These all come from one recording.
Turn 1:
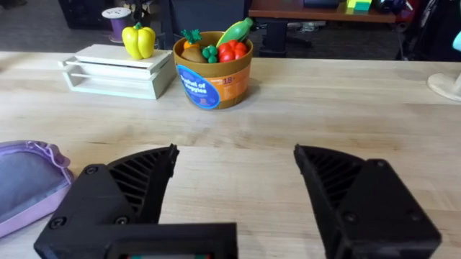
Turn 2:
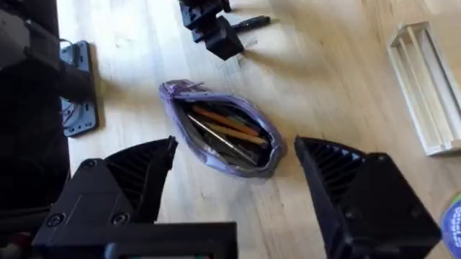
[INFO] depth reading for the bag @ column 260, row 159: 39.6 centimetres
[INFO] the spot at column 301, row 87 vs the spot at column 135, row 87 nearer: The spot at column 301, row 87
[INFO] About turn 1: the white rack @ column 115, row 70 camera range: 51.1 centimetres
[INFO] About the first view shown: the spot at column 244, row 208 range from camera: 32.7 centimetres
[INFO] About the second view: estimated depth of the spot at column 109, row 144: 49.4 centimetres
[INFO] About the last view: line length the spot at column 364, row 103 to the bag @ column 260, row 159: 18.5 centimetres
